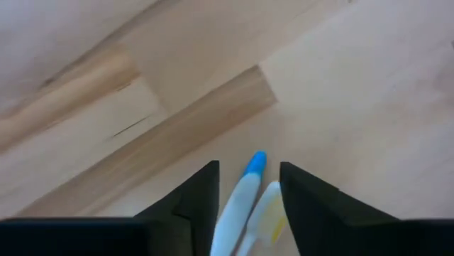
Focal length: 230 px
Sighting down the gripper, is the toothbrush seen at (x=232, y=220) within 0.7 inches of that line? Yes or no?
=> no
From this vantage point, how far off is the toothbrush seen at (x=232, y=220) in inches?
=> 4.8 inches.
